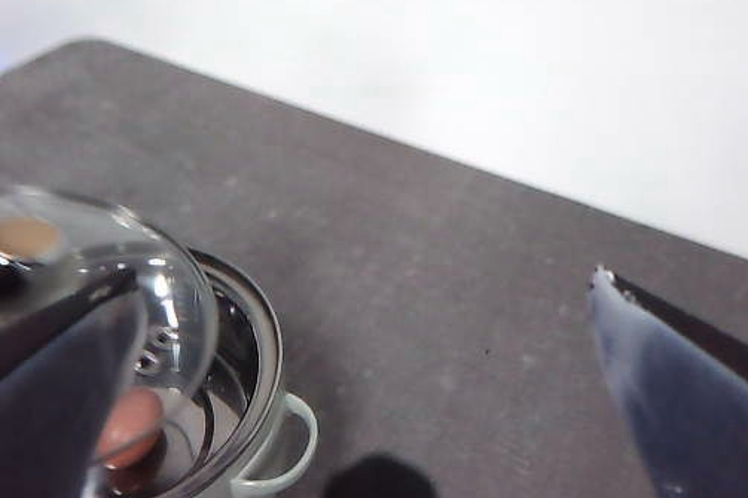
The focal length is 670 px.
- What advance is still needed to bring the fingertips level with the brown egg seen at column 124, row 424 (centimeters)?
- 23.8 cm.
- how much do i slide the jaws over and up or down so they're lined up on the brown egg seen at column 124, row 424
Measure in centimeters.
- Left 16.2 cm, then down 25.7 cm.
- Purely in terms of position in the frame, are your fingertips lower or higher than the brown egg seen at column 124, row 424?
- Higher.
